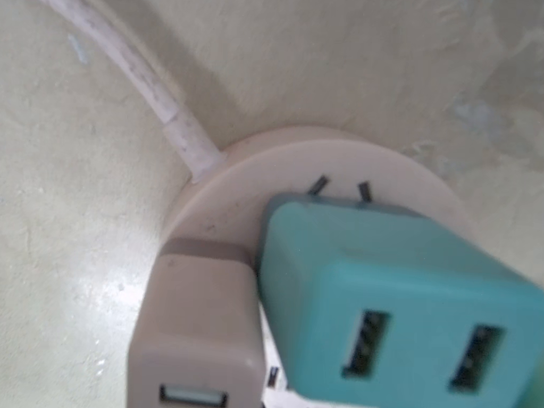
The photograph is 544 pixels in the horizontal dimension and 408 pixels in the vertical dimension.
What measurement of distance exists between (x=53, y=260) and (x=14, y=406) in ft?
0.259

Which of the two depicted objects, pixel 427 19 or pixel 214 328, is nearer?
pixel 214 328

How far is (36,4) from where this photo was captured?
0.341 feet

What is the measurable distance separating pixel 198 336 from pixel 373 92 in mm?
96

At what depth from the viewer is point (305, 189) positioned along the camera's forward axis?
10.1cm

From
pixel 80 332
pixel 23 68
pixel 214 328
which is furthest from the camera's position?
pixel 80 332

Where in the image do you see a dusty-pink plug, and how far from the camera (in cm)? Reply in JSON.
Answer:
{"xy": [191, 366], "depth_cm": 6.1}

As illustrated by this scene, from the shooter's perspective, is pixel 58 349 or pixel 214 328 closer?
pixel 214 328

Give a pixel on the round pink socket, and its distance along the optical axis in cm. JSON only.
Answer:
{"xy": [318, 167], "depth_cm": 10.1}

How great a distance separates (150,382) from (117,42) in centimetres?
9.1

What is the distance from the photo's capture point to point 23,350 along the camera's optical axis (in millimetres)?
134

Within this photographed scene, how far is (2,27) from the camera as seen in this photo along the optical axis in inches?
4.06

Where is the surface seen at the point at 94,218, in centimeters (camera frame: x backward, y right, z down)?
(-12.4, -6.6, 0.5)

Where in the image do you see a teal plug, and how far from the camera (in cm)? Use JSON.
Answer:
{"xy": [401, 311], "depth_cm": 6.2}

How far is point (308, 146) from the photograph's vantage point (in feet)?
0.325

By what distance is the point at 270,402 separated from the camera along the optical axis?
12.1cm

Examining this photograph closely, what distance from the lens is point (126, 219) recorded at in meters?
0.126

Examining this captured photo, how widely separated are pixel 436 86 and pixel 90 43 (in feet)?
0.359

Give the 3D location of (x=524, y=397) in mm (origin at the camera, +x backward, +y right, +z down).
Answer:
(-73, 43, 32)

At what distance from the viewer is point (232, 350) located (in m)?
0.062
